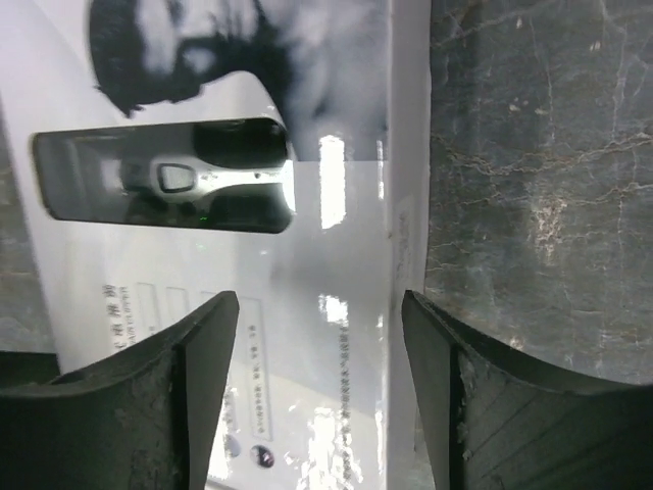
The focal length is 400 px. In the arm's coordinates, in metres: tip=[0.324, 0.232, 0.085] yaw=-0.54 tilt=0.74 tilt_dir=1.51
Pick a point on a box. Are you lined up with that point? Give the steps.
Box: at (327, 256)
Spot straight below the gripper: (328, 294)
Gap right in the picture ≈ -0.001 m
Gap up in the picture ≈ 0.015 m
Picture right, in the arm's axes = (cos(yaw), sin(yaw)) = (cos(-0.54), sin(-0.54)) = (0.858, -0.514)
Picture up, in the arm's axes = (-sin(yaw), cos(yaw)) = (0.514, 0.858)
Move = gap right × picture right + gap up × picture up = -0.001 × (0.858, -0.514) + 0.015 × (0.514, 0.858) = (0.007, 0.013) m
Goal = tip + move = (0.324, 0.232) + (0.007, 0.013) = (0.331, 0.245) m
Distance to move = √(0.007² + 0.013²) = 0.015 m
Lined up (within 0.02 m)? 0.015 < 0.02, so yes
